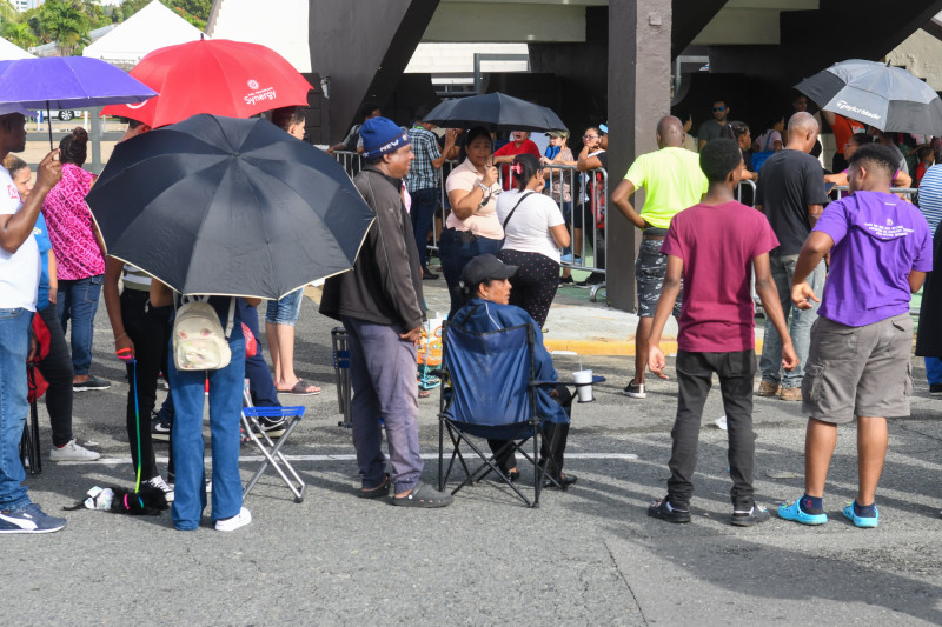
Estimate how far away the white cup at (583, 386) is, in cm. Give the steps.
Opposite edges: (582, 370), (587, 402)
Real span: about 18.0 cm
Span in the image = sqrt((587 - 582)^2 + (402 - 370)^2) = 32 px
Focal length: about 2060 px
Depth = focal length * real span / span in the image = 2060 * 18.0 / 32 = 1158.8 cm
